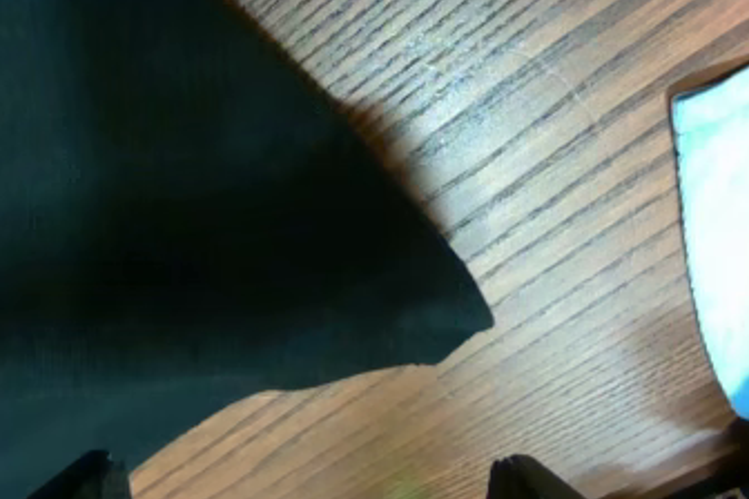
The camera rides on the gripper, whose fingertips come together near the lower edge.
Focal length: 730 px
how far should the hand go to the side and up or down to be in front of the gathered black fabric located at (3, 219)
Don't use digits. left six centimetres, then up one centimetre
